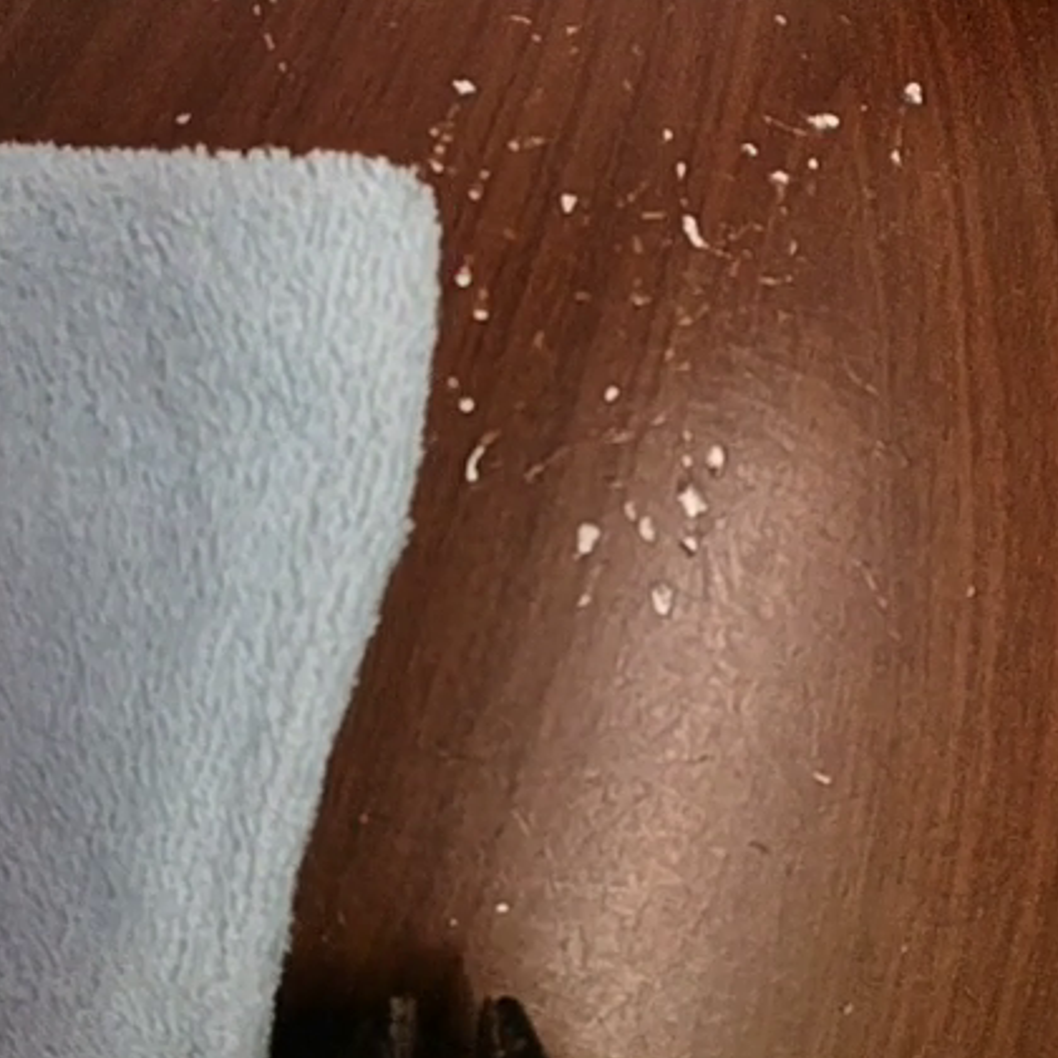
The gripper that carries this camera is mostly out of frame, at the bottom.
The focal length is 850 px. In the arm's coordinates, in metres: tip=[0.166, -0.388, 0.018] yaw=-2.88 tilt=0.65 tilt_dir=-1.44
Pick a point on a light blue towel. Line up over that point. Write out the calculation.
Light blue towel: pixel (13, 452)
Where the gripper would land: (437, 1018)
Error right in the picture: about -0.054 m
Error up in the picture: about 0.069 m
Picture right, in the arm's axes = (cos(yaw), sin(yaw)) = (cos(-2.88), sin(-2.88)) = (-0.966, -0.259)
Picture up, in the arm's axes = (-sin(yaw), cos(yaw)) = (0.259, -0.966)
Move = error right * picture right + error up * picture up = -0.054 * (-0.966, -0.259) + 0.069 * (0.259, -0.966) = (0.070, -0.053) m
New position = tip + move = (0.166, -0.388) + (0.070, -0.053) = (0.236, -0.441) m
Length of the move = sqrt(0.070^2 + (-0.053)^2) = 0.088 m
Lined up before moving (within 0.02 m)? 0.088 >= 0.02, so no
